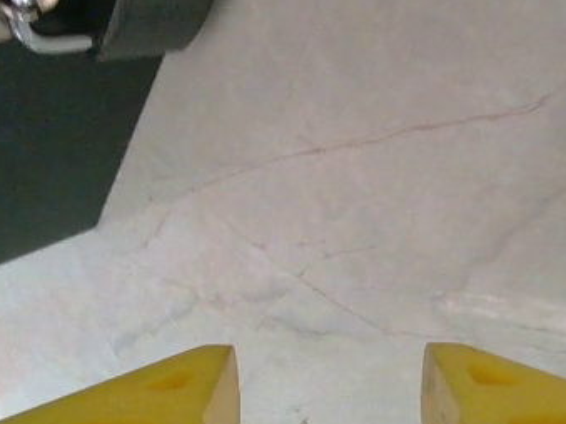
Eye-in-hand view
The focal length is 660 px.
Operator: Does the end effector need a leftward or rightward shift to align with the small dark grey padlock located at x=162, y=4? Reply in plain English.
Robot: To bring the tool in line with the small dark grey padlock located at x=162, y=4, nudge it left.
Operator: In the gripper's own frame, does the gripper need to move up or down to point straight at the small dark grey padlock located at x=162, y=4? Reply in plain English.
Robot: In gripper coordinates, the vertical direction toward the small dark grey padlock located at x=162, y=4 is up.
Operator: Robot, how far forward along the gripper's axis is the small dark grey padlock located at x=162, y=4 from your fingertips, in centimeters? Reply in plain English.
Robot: In the pointing direction, the distance still to close between the jaws and the small dark grey padlock located at x=162, y=4 is 9.3 centimeters.
